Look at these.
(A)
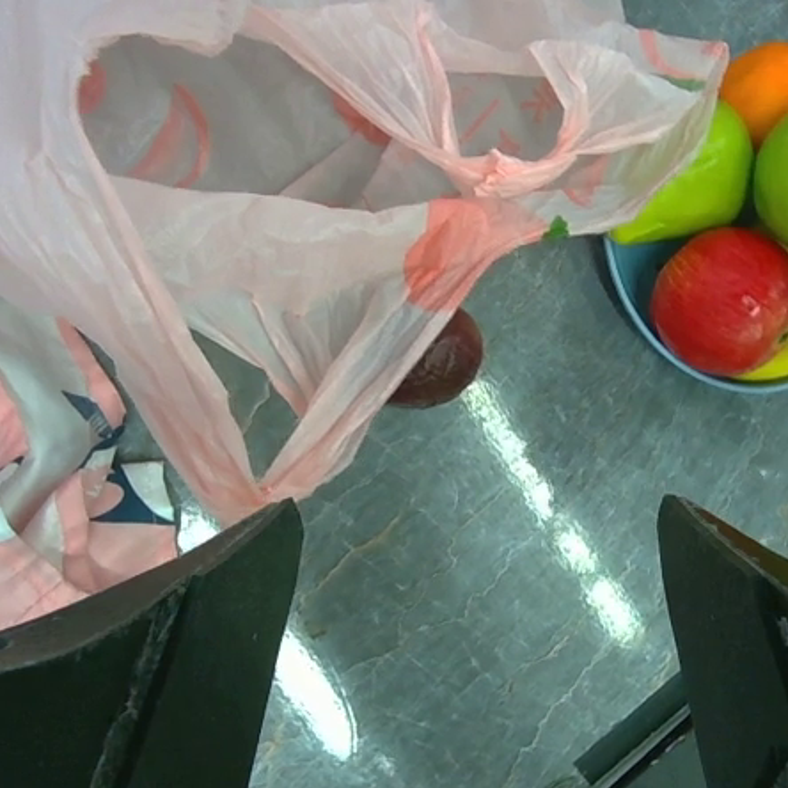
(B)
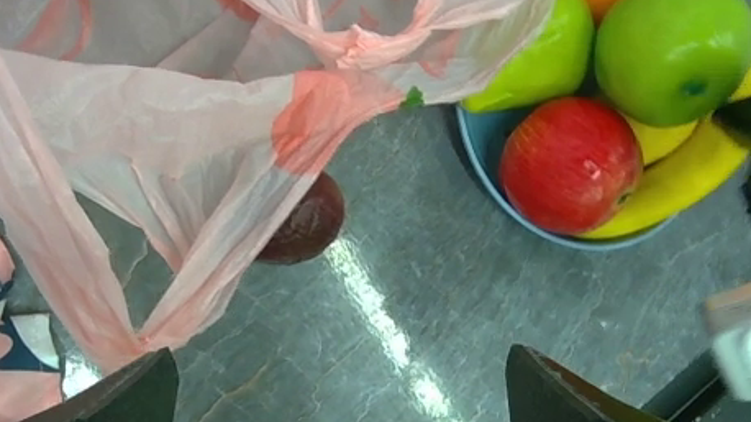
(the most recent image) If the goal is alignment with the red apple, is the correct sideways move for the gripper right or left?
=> Right.
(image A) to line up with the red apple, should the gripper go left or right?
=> Right.
